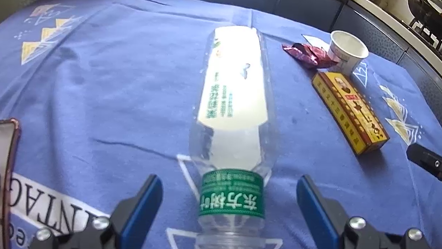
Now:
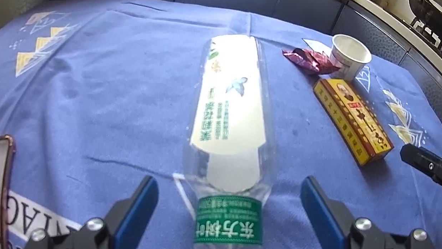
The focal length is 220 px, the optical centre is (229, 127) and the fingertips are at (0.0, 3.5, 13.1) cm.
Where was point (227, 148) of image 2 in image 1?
[232, 124]
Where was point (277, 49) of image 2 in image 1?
[277, 43]
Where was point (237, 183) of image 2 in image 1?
[241, 158]
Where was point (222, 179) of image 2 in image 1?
[227, 154]
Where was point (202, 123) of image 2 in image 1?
[208, 102]
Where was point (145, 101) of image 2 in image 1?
[151, 88]
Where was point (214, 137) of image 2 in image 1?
[220, 115]
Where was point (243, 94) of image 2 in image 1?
[246, 78]
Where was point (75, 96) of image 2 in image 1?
[82, 83]
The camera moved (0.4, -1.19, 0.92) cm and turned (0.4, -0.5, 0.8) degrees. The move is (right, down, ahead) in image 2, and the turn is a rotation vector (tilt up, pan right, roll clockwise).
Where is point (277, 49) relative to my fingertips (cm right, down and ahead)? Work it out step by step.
In image 1: (277, 43)
Lens distortion: small
Corrected for the turn = (277, 43) rotated by (-0.4, 0.5, -0.8) degrees = (278, 44)
Parallax in y = 44 - 49 = -5 px, too small to triangulate
Depth: about 33.2 cm
Right of the camera: about 7.8 cm
Down from the camera: about -12.4 cm
From the fingertips = (right, down, depth) - fingertips = (7.8, -12.4, 33.2) - (0.0, 3.5, 13.1) = (7.8, -15.9, 20.1) cm
If I closed now, would that point be between the fingertips? no
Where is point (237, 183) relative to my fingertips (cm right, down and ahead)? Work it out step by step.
In image 1: (241, 158)
Lens distortion: small
Corrected for the turn = (241, 158) rotated by (-0.4, 0.5, -0.8) degrees = (243, 159)
Parallax in y = 159 - 183 = -24 px
Pixels from centre = 159 - 127 = 32 px
Depth = (focal length * move down - pixels from centre * move ahead) / parallax = (220 * (-1.19) - 32 * 0.92) / (-24) = (-261.8 - 29.44) / (-24) = -291.24 / (-24) = 12.1 cm
Right of the camera = (x - centre x) * depth / focal length = (237 - 229) * 12.1 / 220 = 0.4 cm
Down from the camera = (y - centre y) * depth / focal length = (183 - 127) * 12.1 / 220 = 3.1 cm
From the fingertips = (right, down, depth) - fingertips = (0.4, 3.1, 12.1) - (0.0, 3.5, 13.1) = (0.4, -0.4, -1.0) cm
If I closed now, would that point be between the fingertips? yes
